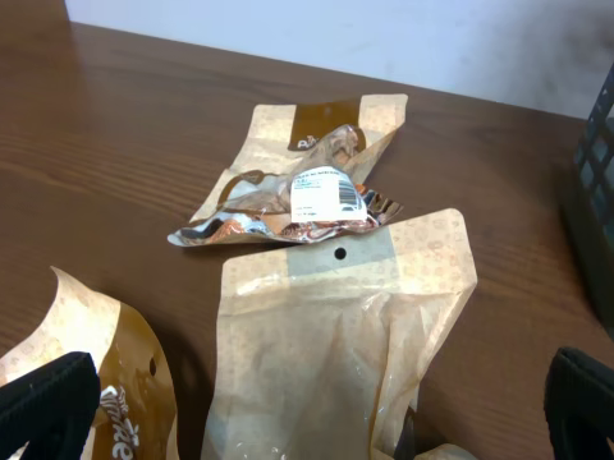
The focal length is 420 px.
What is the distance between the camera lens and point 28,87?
1.502 feet

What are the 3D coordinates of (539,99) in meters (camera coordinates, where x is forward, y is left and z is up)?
(0.531, -0.293, 0.166)

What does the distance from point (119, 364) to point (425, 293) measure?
0.526 ft

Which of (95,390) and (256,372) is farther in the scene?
(256,372)

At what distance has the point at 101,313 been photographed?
0.20 meters

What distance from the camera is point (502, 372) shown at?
0.25 m

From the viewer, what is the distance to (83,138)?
39.1 cm

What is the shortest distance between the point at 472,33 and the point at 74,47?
0.52 meters

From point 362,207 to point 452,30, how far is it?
358 mm

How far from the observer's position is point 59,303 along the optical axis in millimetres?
211

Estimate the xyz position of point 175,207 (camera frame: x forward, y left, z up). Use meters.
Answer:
(0.328, 0.105, 0.018)

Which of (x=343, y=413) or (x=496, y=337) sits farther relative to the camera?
(x=496, y=337)

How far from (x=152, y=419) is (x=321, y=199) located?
0.16 meters

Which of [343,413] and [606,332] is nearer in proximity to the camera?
[343,413]

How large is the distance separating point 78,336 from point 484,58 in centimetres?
53.1

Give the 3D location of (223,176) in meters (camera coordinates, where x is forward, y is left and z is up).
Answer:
(0.361, 0.074, 0.046)

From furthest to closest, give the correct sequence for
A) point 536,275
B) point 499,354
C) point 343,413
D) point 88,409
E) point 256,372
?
point 536,275
point 499,354
point 256,372
point 343,413
point 88,409

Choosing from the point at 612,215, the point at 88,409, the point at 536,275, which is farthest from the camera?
the point at 536,275

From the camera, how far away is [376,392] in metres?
0.17

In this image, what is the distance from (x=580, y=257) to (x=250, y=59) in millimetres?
464

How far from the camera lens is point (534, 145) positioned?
0.46 m

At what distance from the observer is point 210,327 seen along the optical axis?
250 millimetres

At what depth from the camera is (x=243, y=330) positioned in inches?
9.15
